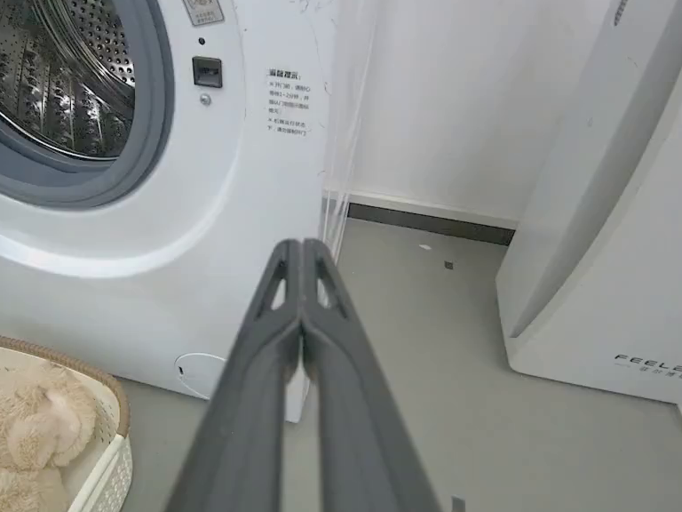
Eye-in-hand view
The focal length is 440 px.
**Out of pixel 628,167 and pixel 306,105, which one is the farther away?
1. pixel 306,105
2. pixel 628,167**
2.

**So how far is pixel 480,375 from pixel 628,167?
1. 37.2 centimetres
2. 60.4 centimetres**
1.

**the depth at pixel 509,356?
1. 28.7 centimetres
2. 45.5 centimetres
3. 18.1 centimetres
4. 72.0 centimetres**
4.

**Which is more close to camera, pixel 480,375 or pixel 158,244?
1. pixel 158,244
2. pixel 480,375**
1.

